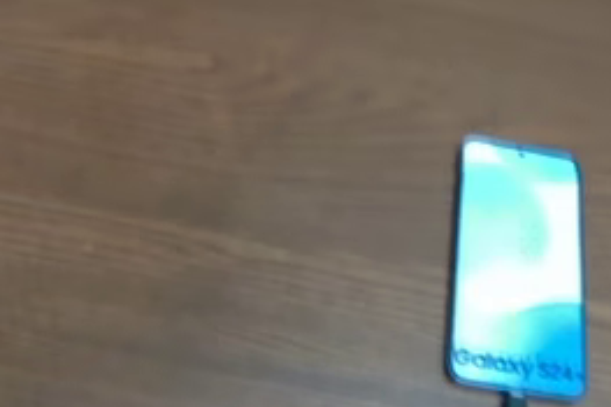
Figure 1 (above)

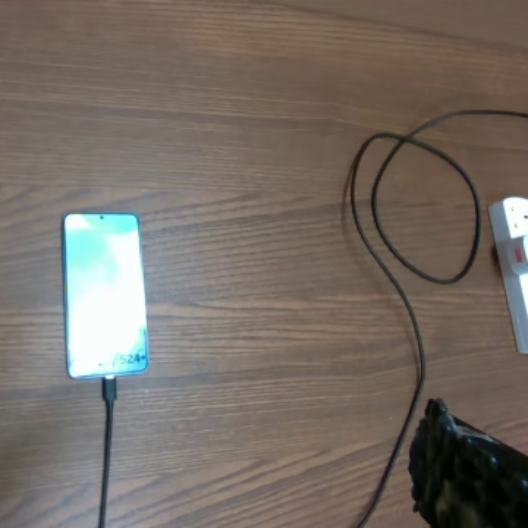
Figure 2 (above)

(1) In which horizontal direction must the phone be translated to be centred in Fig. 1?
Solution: left
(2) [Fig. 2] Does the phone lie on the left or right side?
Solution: left
